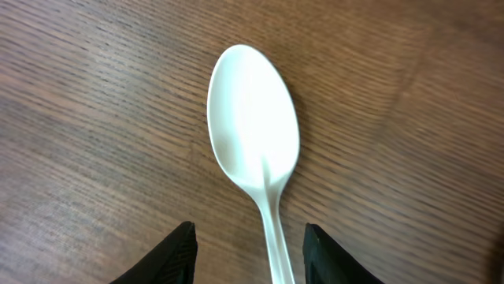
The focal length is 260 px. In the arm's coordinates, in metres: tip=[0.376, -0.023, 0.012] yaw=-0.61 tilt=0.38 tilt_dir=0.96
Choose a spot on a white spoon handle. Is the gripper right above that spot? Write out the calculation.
White spoon handle: at (276, 245)
Spot straight below the gripper: (249, 212)
Gap right in the image ≈ 0.013 m
Gap up in the image ≈ -0.014 m
Image right, in the arm's axes = (cos(yaw), sin(yaw)) = (cos(-0.61), sin(-0.61)) = (0.820, -0.573)
Image up, in the arm's axes = (-sin(yaw), cos(yaw)) = (0.573, 0.820)
Move = gap right · image right + gap up · image up = 0.013 · (0.820, -0.573) + (-0.014) · (0.573, 0.820) = (0.003, -0.019) m
Target = tip + move = (0.376, -0.023) + (0.003, -0.019) = (0.379, -0.042) m
Length of the move = √(0.003² + (-0.019)²) = 0.019 m
Lined up (within 0.02 m)? 0.019 < 0.02, so yes
